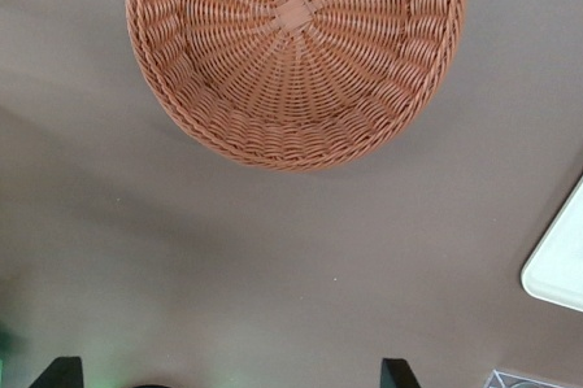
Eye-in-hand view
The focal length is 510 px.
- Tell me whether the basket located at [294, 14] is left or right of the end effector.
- right
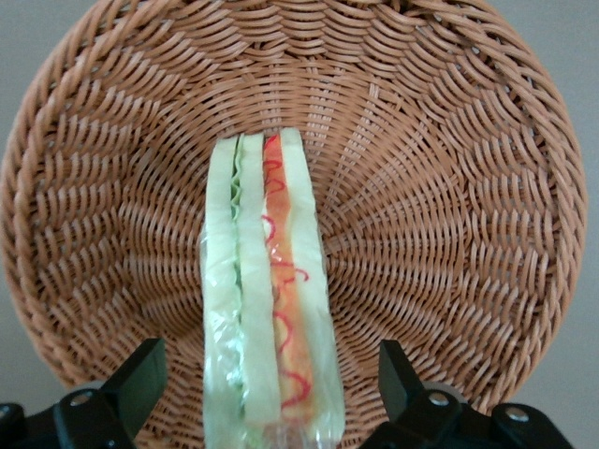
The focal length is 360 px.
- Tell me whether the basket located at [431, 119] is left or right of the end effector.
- right
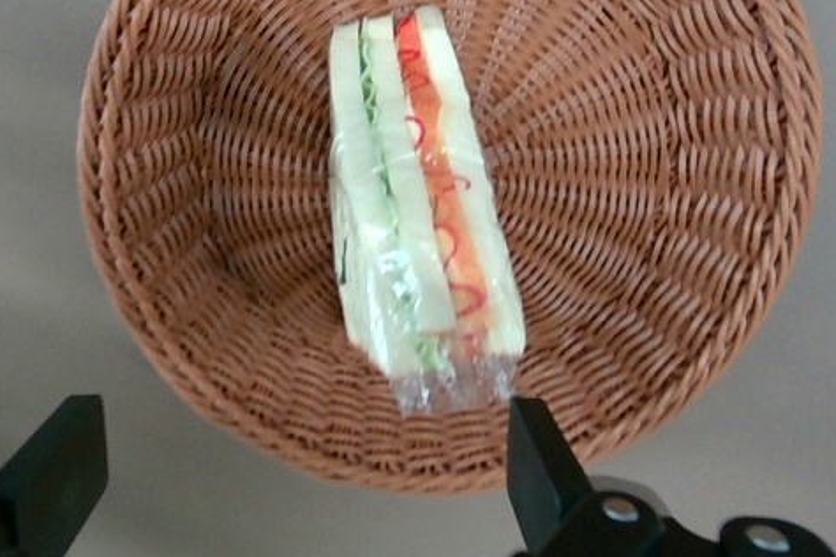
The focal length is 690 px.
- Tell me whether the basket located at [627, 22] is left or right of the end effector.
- right
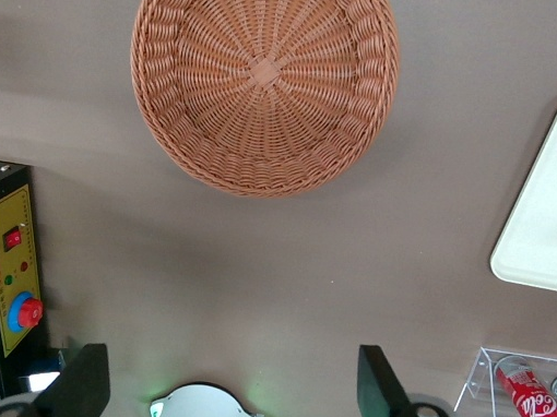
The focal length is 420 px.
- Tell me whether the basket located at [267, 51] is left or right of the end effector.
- right
